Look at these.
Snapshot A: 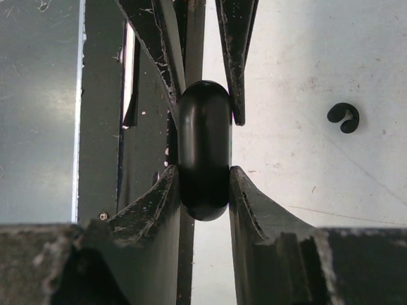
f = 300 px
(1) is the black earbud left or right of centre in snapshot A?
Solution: Right.
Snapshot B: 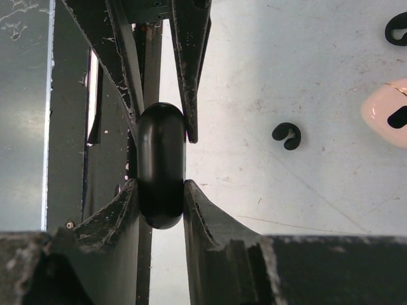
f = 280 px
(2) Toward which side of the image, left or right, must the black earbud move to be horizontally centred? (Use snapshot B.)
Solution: Left.
